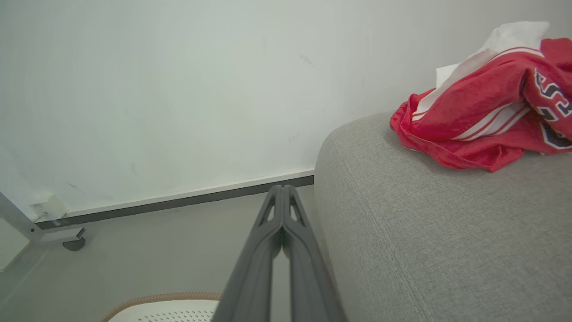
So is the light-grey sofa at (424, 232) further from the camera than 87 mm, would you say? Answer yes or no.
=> Yes
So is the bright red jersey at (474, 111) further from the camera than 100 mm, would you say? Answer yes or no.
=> Yes
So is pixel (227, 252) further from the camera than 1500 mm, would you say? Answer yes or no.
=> No
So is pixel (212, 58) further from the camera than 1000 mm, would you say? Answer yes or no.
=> No
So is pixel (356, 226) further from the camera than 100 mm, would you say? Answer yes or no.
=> Yes
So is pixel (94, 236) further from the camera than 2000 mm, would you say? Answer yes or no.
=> No
